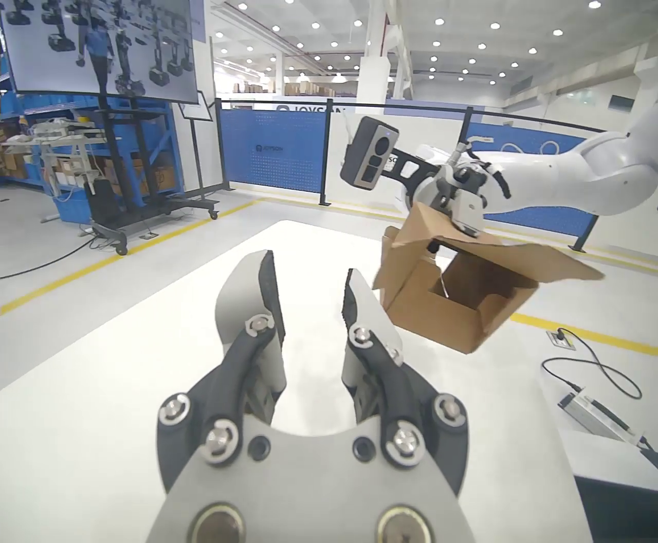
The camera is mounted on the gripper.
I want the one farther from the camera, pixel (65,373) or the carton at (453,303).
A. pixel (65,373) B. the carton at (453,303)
A
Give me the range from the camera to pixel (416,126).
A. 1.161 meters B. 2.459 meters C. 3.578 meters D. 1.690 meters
B
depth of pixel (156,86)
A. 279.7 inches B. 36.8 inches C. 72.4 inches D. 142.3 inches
C
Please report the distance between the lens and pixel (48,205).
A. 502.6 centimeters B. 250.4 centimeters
B
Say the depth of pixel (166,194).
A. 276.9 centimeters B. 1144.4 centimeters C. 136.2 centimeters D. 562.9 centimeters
A
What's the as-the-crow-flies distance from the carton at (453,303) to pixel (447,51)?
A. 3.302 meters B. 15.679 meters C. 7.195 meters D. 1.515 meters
C
